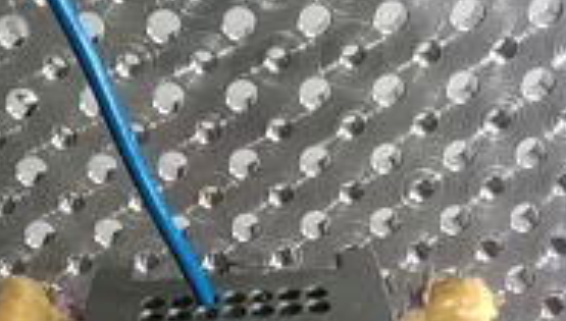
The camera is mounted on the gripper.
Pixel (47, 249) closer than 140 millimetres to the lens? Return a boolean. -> False
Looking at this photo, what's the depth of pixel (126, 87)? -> Around 260 millimetres.
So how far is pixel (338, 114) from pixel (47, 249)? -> Roughly 96 millimetres.
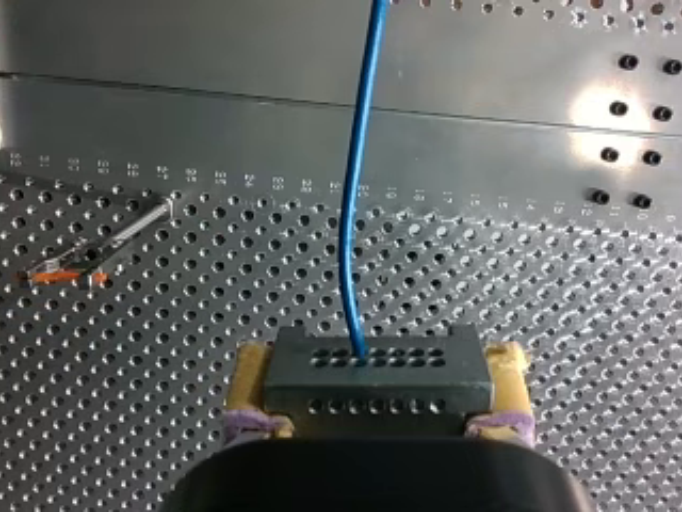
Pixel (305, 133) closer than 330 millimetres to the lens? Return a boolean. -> False
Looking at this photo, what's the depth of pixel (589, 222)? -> Around 456 millimetres.
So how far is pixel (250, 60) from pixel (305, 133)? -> Roughly 59 millimetres.
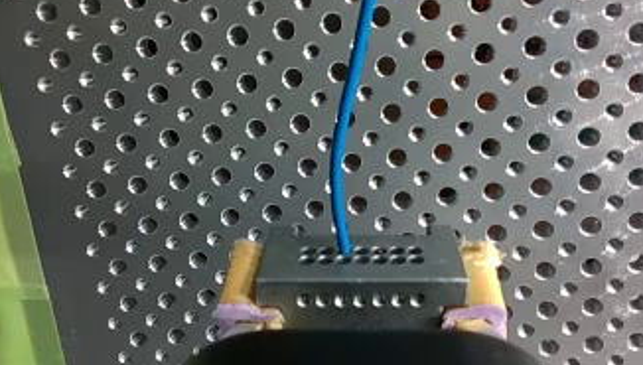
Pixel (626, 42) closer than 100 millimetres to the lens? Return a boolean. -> False
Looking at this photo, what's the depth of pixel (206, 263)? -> Around 280 millimetres.
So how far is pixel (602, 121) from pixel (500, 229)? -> Roughly 62 millimetres.
